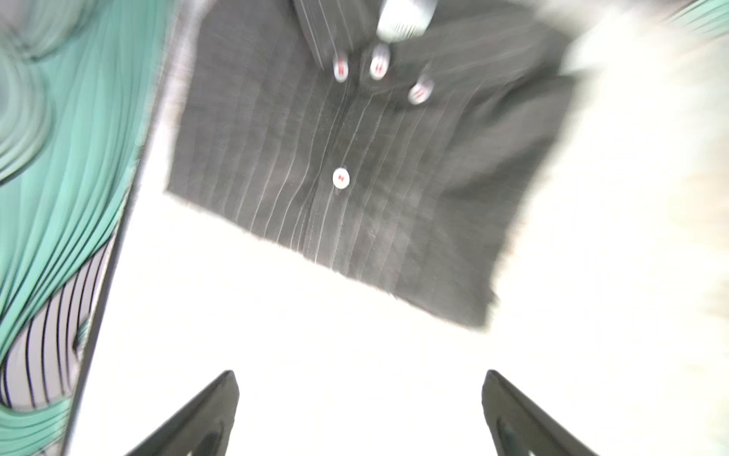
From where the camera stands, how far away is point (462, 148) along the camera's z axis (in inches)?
7.44

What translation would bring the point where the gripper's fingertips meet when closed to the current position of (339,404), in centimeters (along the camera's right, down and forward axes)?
(-1.6, 8.5, 12.3)

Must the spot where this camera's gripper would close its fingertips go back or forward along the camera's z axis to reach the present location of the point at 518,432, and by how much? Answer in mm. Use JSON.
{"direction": "back", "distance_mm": 20}

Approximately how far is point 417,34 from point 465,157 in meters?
0.09

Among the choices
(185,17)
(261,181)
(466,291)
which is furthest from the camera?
(185,17)

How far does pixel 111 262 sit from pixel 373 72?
0.27m

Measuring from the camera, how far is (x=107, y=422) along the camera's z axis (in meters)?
0.22

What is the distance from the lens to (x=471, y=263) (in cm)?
17.9

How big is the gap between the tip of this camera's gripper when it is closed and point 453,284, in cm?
11.1

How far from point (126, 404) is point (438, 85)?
35.1cm

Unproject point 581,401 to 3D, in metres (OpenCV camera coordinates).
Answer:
(0.188, 0.133, 0.216)

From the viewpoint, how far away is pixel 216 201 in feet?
0.67

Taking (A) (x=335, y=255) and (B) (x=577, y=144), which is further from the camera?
(B) (x=577, y=144)

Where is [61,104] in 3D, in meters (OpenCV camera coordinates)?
(-0.231, -0.094, 0.198)

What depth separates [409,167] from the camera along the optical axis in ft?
0.63

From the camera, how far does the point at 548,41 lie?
17.6cm

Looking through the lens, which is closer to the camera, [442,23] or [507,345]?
[442,23]

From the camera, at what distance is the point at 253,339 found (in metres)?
0.22

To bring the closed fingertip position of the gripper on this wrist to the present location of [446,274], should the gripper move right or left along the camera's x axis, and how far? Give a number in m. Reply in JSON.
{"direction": "right", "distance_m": 0.063}

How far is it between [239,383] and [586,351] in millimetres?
297

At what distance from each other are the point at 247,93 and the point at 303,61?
1.86 inches

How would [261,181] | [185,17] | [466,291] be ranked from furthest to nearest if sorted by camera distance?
1. [185,17]
2. [261,181]
3. [466,291]

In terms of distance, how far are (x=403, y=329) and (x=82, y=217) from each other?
299 millimetres

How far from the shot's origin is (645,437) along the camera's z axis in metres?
0.21

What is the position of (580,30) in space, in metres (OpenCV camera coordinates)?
(0.193, -0.166, 0.222)

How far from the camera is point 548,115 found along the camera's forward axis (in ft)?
0.57
